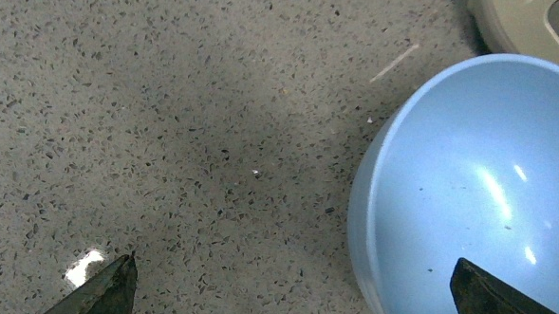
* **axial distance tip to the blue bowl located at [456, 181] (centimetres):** 9.5
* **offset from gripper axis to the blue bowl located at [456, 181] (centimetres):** right by 9.4, down by 2.1
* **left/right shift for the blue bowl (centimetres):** right by 9.4
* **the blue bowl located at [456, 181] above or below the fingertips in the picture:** above
